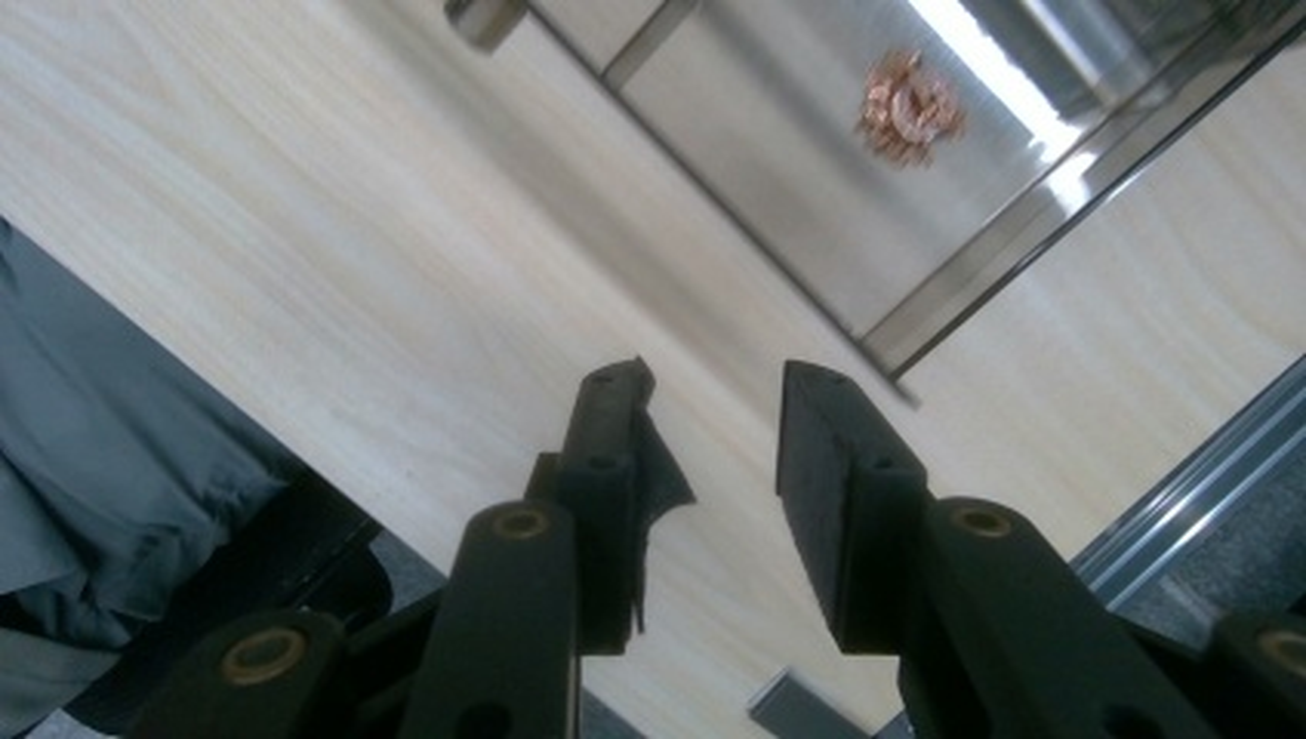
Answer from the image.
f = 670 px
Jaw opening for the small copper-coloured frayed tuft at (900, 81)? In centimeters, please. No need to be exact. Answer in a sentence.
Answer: From the image, the width of the small copper-coloured frayed tuft at (900, 81) is estimated at 3 centimeters.
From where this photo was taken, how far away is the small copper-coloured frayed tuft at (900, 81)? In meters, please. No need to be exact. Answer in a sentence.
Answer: The small copper-coloured frayed tuft at (900, 81) is at a depth of 0.19 meters.
